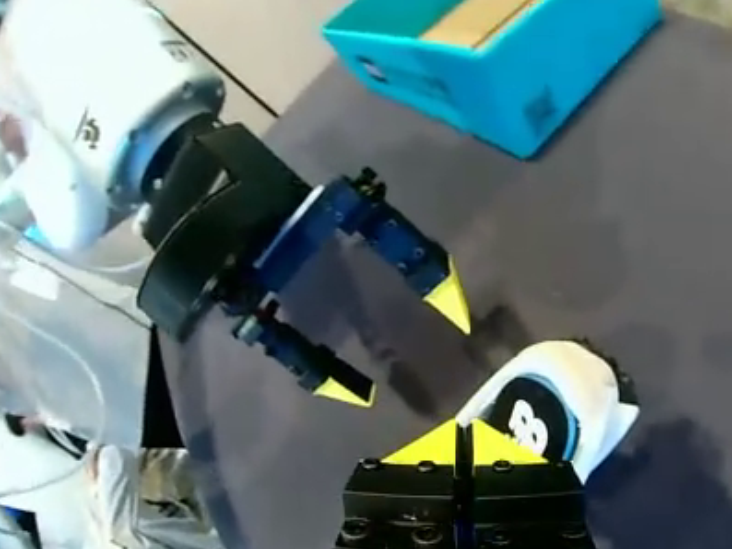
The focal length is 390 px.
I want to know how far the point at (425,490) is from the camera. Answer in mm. Approximately 74 mm.
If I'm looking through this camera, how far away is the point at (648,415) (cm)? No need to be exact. Approximately 21 cm.
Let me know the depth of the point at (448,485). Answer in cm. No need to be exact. Approximately 7 cm.
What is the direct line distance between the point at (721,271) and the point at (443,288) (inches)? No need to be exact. Approximately 9 in.
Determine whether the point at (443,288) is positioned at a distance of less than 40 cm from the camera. Yes.
